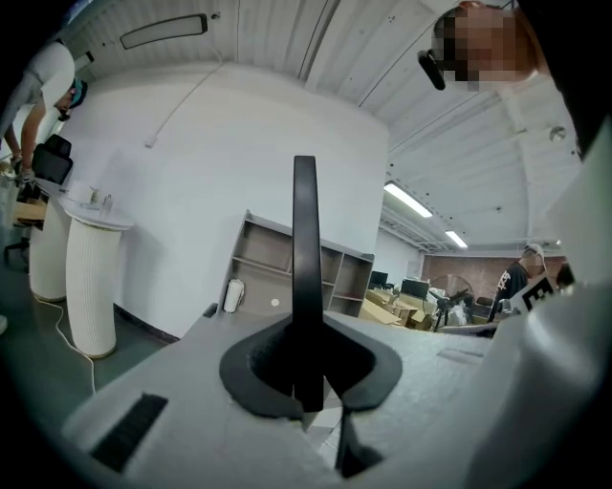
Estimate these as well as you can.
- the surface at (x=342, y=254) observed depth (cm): 88.9
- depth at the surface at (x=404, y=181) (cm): 223.0
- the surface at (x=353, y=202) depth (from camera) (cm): 108.9
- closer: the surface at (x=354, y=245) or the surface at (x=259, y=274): surface at (x=259, y=274)
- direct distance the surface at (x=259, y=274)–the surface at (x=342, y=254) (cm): 53.5
